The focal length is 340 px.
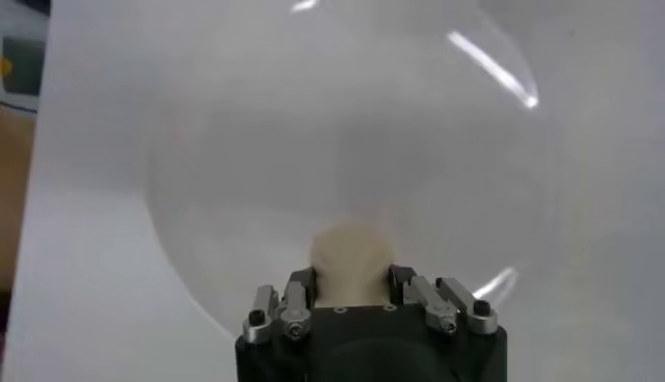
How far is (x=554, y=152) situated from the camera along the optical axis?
298 millimetres

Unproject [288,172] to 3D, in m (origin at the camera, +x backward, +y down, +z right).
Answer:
(-0.278, -0.020, -0.038)

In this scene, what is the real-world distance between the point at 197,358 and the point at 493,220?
0.27 metres

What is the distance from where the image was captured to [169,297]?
0.27 m

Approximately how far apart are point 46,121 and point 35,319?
153 millimetres

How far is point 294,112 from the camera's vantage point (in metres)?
0.28

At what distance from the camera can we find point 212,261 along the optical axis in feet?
0.89

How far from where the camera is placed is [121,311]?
0.27 metres

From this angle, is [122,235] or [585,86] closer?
[122,235]

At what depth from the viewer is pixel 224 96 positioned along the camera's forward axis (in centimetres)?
26.9

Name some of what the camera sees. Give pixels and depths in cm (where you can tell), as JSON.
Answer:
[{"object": "plate", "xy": [313, 135], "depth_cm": 28.1}, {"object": "cream bun", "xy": [351, 257]}]

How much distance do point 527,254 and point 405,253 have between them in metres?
0.11

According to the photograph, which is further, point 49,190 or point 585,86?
point 585,86

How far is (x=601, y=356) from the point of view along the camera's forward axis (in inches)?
11.64

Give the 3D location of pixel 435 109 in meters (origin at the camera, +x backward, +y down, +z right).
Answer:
(-0.288, -0.074, 0.085)

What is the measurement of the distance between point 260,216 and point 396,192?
0.11m

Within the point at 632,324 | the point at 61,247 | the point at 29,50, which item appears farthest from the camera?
the point at 29,50

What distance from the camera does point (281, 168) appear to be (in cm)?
27.8
